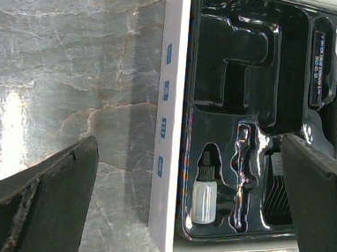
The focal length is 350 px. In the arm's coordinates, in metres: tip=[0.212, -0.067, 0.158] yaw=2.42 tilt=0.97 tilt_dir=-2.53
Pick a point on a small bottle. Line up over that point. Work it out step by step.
Small bottle: at (205, 197)
Going straight down, the gripper lands at: (131, 131)
Error right in the image ≈ 0.047 m
Error up in the image ≈ -0.049 m
Image right, in the arm's axes = (cos(yaw), sin(yaw)) = (cos(2.42), sin(2.42)) = (-0.751, 0.661)
Image up, in the arm's axes = (-sin(yaw), cos(yaw)) = (-0.661, -0.751)
Move = error right × image right + error up × image up = 0.047 × (-0.751, 0.661) + (-0.049) × (-0.661, -0.751) = (-0.003, 0.068) m
New position = tip + move = (0.212, -0.067) + (-0.003, 0.068) = (0.209, 0.001) m
Length of the move = √((-0.003)² + 0.068²) = 0.068 m
Lined up before the move (within 0.02 m)? 0.068 ≥ 0.02, so no
